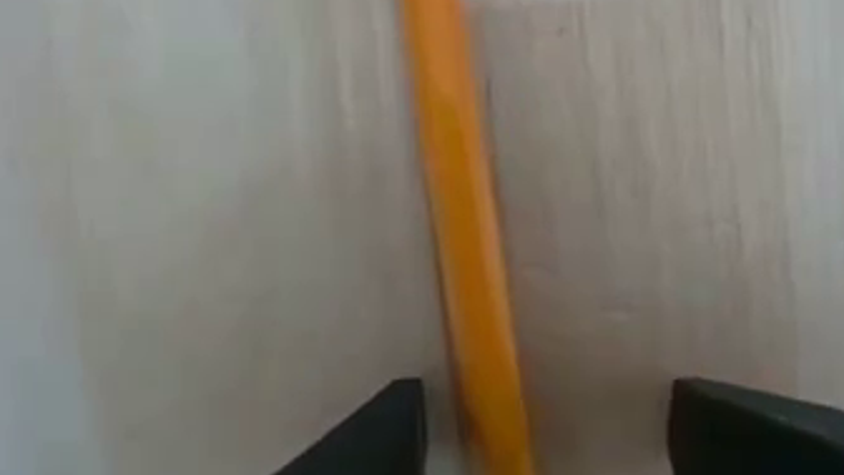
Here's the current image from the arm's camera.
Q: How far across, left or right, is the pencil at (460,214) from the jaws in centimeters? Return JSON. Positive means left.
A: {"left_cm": 1.3}
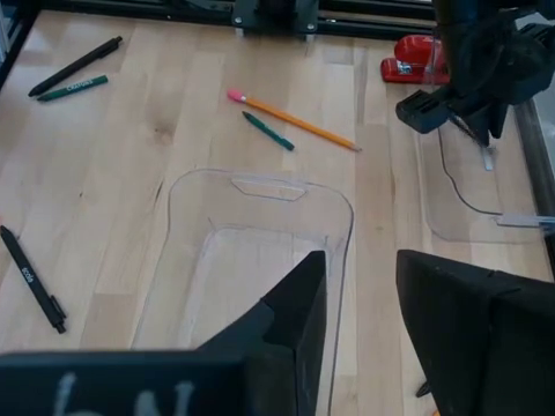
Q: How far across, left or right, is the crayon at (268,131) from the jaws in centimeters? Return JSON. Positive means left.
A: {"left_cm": 9.1}
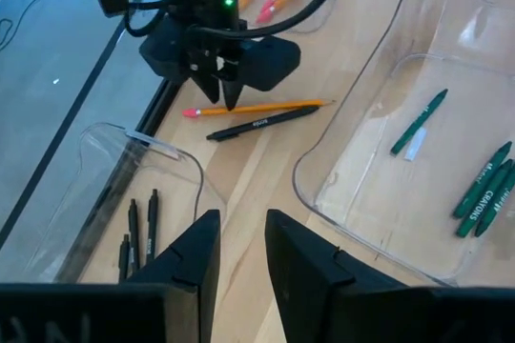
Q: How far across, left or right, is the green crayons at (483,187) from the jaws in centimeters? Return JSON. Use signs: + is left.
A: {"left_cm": -24.3}
